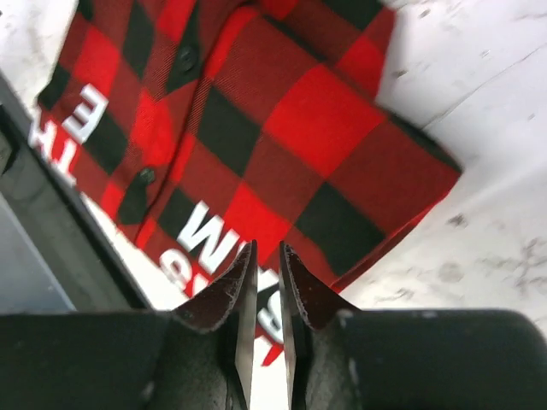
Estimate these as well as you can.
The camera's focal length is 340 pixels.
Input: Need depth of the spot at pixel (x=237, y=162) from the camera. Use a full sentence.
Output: From the viewpoint of this photo, the spot at pixel (x=237, y=162) is 18.8 cm away.
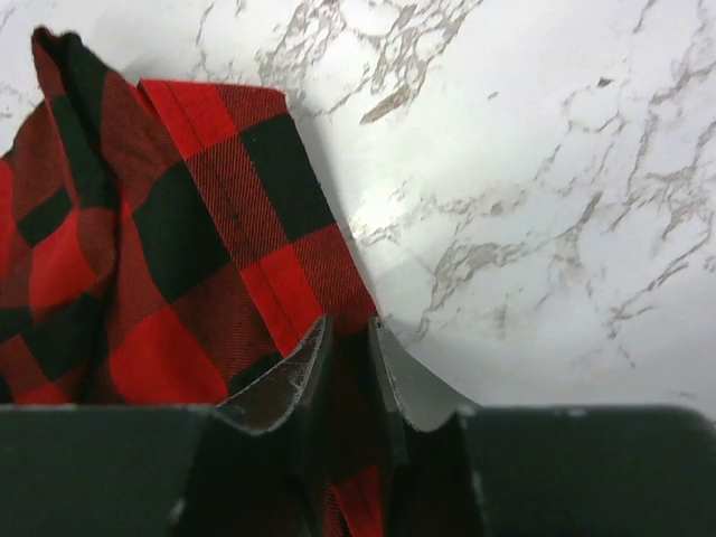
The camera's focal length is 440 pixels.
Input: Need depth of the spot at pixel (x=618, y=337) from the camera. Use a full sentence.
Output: From the viewpoint of this photo, the spot at pixel (x=618, y=337) is 13.1 cm away.
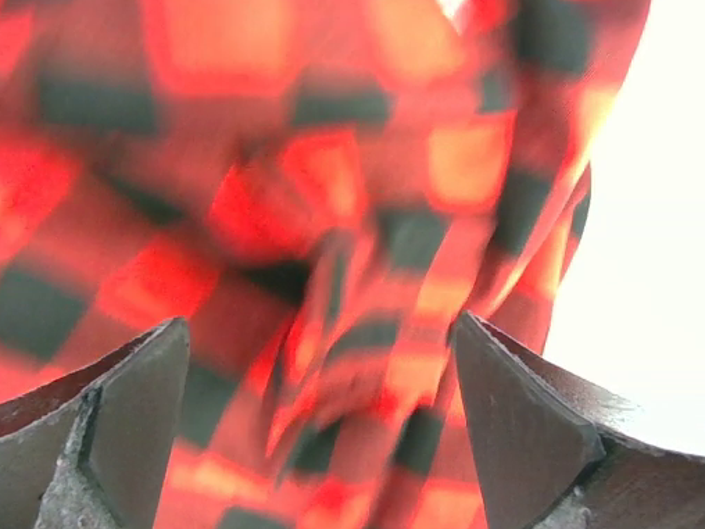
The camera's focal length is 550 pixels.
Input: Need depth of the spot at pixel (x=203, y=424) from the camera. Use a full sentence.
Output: From the viewpoint of this photo, the spot at pixel (x=203, y=424) is 25.4 cm away.
